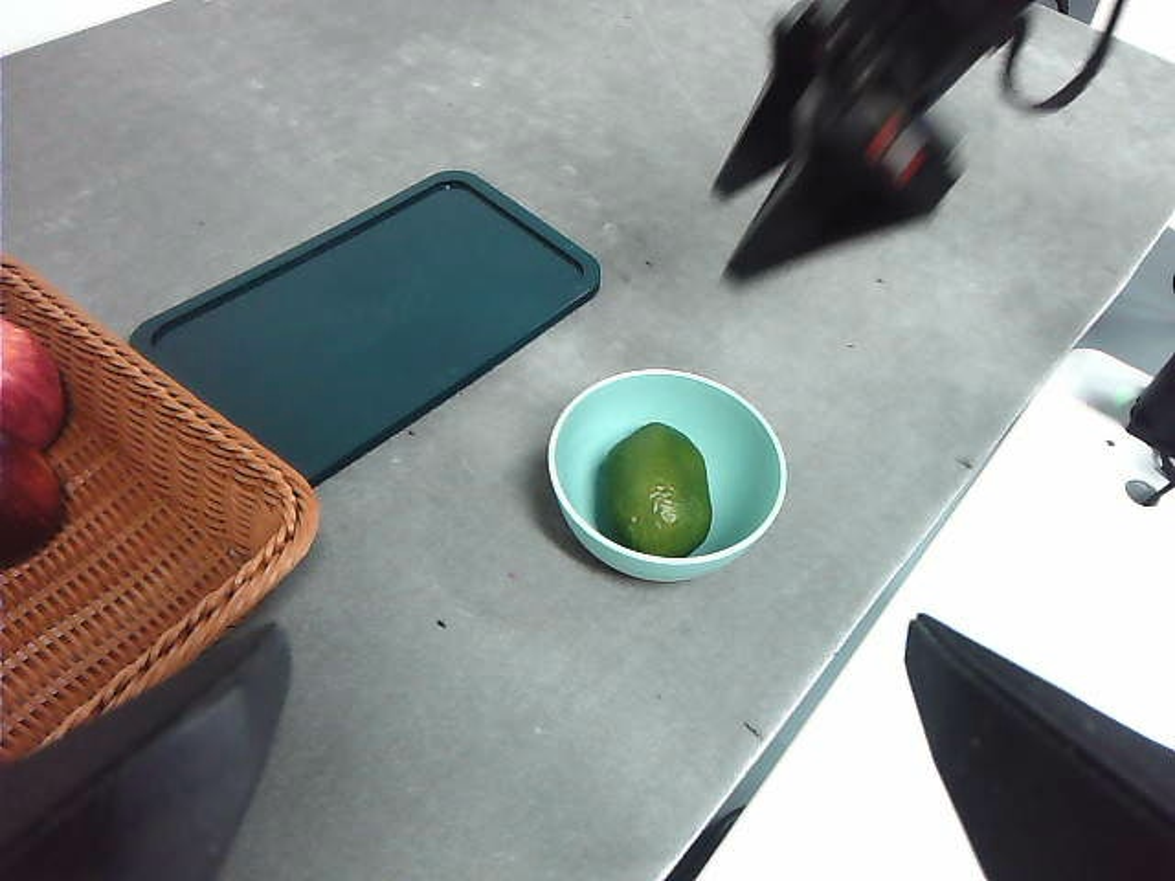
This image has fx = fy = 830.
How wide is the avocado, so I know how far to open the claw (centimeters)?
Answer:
About 6 centimeters.
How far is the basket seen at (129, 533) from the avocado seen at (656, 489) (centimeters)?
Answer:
About 27 centimeters.
